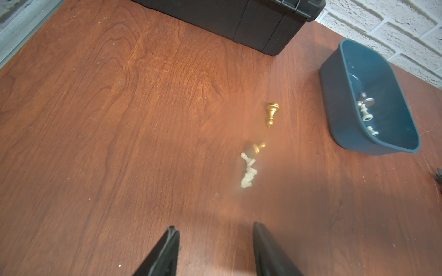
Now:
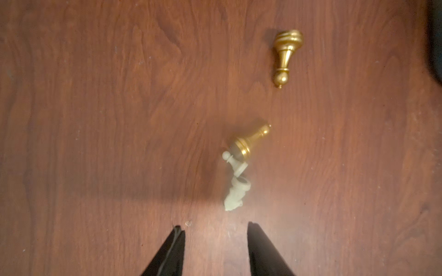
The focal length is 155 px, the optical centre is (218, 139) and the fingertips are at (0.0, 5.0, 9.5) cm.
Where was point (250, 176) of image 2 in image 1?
[255, 170]
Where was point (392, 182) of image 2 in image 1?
[324, 186]
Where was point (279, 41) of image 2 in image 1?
[269, 106]
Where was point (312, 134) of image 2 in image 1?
[284, 153]
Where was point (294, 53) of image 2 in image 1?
[275, 113]
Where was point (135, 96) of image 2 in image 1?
[194, 113]
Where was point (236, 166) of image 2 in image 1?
[249, 161]
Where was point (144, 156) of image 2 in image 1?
[195, 146]
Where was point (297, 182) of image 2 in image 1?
[279, 179]
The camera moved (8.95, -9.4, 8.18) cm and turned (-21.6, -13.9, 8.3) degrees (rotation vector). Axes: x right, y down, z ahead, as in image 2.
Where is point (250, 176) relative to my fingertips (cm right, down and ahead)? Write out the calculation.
In image 1: (255, 170)
Lens distortion: small
With the camera's turn undone = (255, 170) rotated by (21.6, 13.9, -8.3) degrees = (299, 102)
Parallax in y = 102 - 176 = -74 px
Pixels from centre = 102 - 139 = -37 px
Depth = (focal length · move down - pixels from centre · move ahead) / parallax = (155 · (-9.4) - (-37) · 8.18) / (-74) = (-1457 - (-302.66)) / (-74) = -1154.34 / (-74) = 15.6 cm
Right of the camera ≈ 3.2 cm
Down from the camera ≈ 3.6 cm
Offset = (right, down, depth) - fingertips = (3.2, 3.6, 15.6) - (0.0, 5.0, 9.5) = (3.2, -1.4, 6.1) cm
Is that point where the fingertips would close? no
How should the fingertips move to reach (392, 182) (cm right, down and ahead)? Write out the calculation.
In image 1: (324, 186)
Lens distortion: small
With the camera's turn undone = (324, 186) rotated by (21.6, 13.9, -8.3) degrees = (390, 108)
Parallax in y = 108 - 182 = -74 px
Pixels from centre = 108 - 139 = -31 px
Depth = (focal length · move down - pixels from centre · move ahead) / parallax = (155 · (-9.4) - (-31) · 8.18) / (-74) = (-1457 - (-253.58)) / (-74) = -1203.42 / (-74) = 16.3 cm
Right of the camera ≈ 18.5 cm
Down from the camera ≈ 4.3 cm
Offset = (right, down, depth) - fingertips = (18.5, 4.3, 16.3) - (0.0, 5.0, 9.5) = (18.5, -0.7, 6.8) cm
Is that point where the fingertips would close? no
